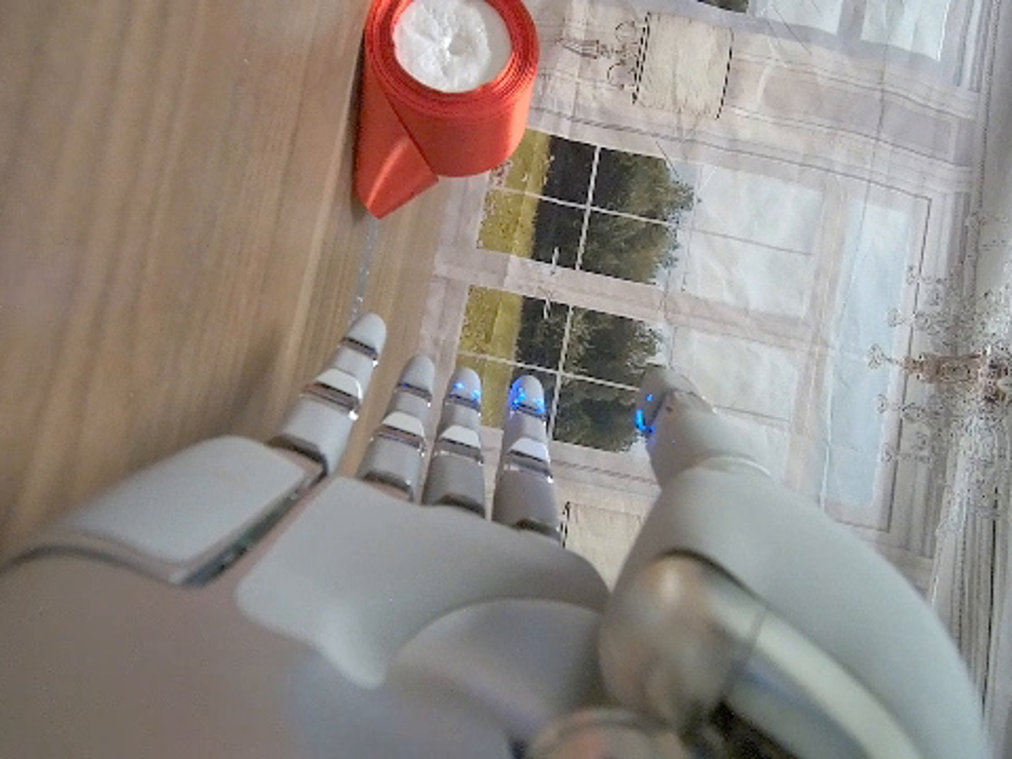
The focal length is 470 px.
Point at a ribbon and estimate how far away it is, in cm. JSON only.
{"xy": [437, 133], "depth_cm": 23.3}
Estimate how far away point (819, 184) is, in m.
0.590
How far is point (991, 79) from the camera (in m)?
0.611
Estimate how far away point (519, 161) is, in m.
0.580
